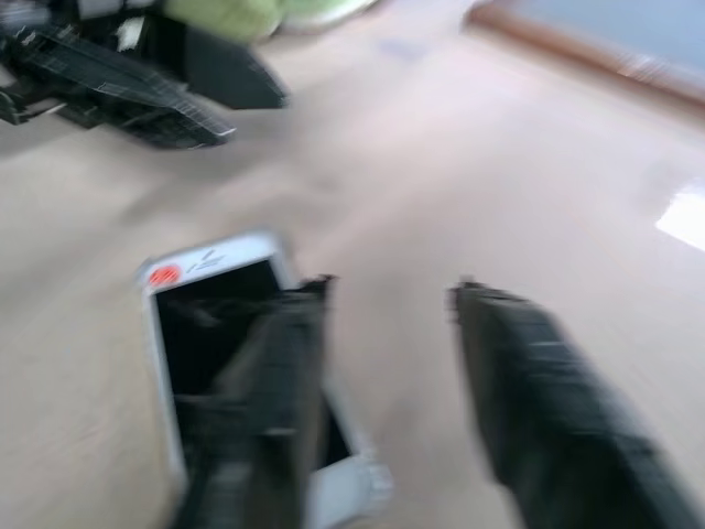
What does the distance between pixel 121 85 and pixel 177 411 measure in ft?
0.35

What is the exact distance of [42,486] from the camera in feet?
0.42

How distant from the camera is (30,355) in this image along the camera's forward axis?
156 millimetres

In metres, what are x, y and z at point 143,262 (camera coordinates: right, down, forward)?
(-0.086, -0.001, 0.182)

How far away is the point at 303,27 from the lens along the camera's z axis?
31.3 centimetres

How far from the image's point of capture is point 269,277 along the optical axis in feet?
0.57

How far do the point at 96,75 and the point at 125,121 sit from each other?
1.7 cm

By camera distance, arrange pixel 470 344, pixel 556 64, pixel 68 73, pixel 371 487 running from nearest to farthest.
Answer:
pixel 470 344
pixel 371 487
pixel 68 73
pixel 556 64

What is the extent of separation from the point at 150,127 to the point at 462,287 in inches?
4.80

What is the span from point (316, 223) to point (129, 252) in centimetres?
8.2

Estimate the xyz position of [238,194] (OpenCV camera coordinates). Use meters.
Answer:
(-0.052, -0.033, 0.207)

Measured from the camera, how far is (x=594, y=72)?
272 mm

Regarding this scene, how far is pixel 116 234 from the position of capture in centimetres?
19.3

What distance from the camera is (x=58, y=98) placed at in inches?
5.94

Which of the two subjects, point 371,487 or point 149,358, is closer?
point 371,487

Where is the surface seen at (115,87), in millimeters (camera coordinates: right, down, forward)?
(-76, -58, 141)

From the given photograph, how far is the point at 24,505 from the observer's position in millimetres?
125

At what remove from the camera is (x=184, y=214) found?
0.20m

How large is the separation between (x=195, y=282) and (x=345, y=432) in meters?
0.09

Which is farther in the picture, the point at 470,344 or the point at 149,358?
the point at 149,358

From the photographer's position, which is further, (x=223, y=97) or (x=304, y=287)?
(x=223, y=97)

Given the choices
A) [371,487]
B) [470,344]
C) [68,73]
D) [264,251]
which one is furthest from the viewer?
[264,251]

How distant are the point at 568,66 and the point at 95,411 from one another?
0.32 meters
